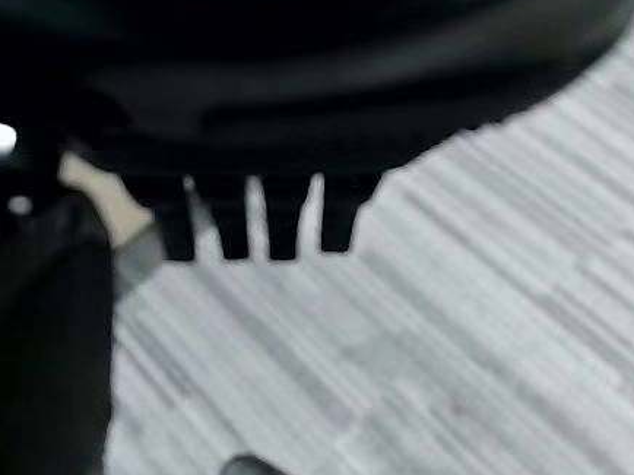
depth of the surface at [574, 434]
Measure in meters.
0.563m
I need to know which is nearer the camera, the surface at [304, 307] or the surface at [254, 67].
the surface at [254, 67]
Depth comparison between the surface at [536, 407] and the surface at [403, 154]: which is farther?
the surface at [536, 407]
